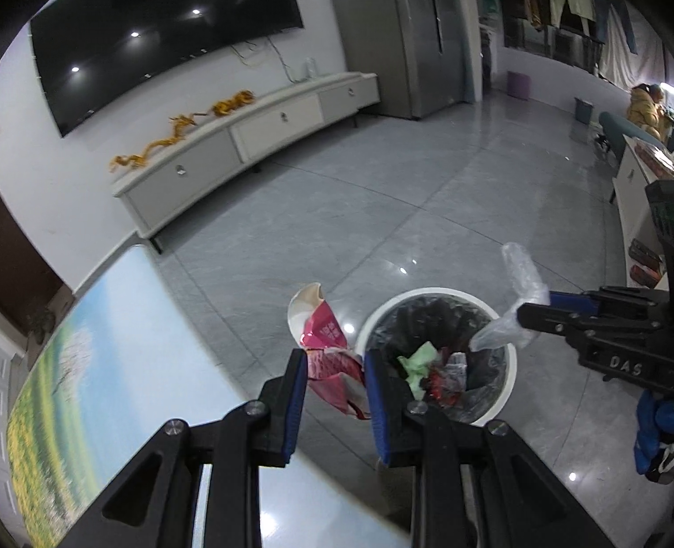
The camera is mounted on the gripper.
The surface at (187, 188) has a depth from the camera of 112.2 cm.
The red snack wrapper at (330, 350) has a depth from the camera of 12.3 cm.
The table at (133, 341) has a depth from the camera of 22.0 cm.
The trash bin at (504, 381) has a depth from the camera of 30.8 cm.
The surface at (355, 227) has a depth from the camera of 98.9 cm.
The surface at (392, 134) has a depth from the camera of 157.8 cm.
